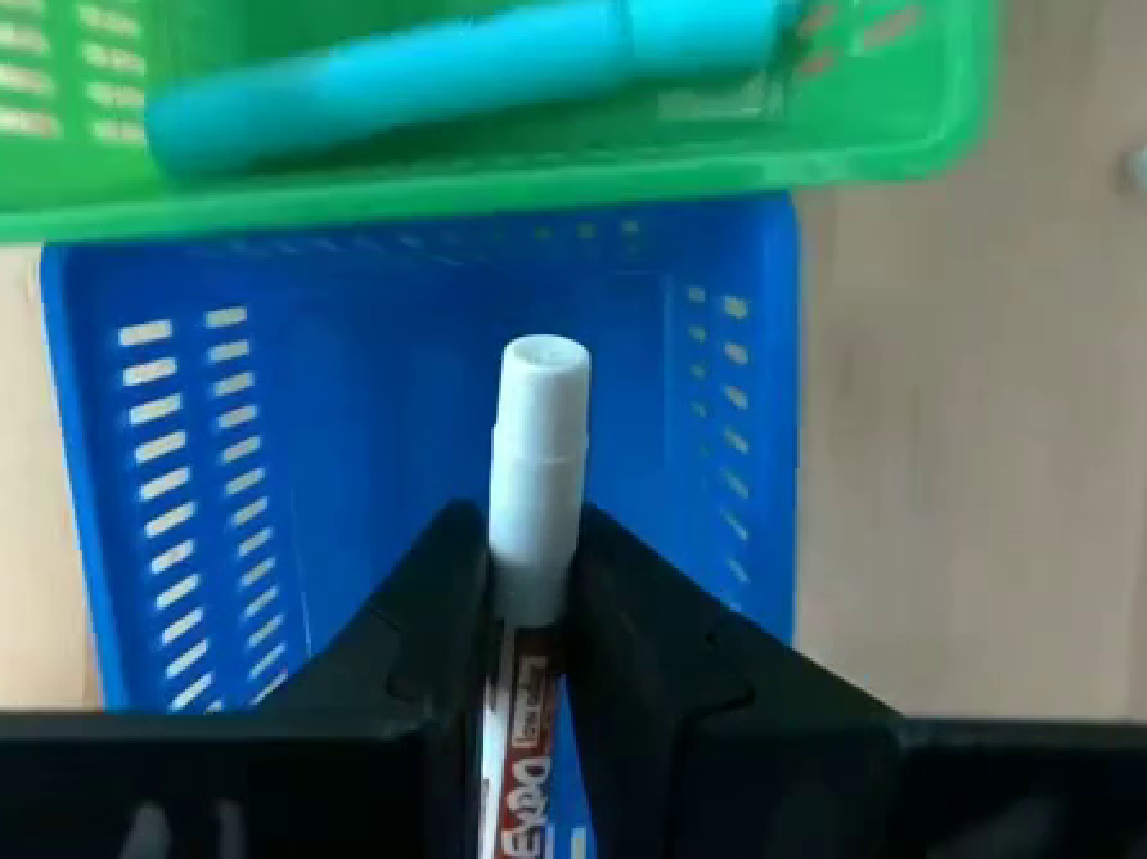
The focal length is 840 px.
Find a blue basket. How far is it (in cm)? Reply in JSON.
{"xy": [405, 448], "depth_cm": 18.4}
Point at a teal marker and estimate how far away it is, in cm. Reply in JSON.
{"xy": [453, 75], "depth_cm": 14.8}
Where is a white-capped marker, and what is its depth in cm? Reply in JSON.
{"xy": [541, 435], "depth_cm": 8.2}
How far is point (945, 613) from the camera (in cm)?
16.8
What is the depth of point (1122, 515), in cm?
15.8
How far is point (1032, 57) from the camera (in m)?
0.147
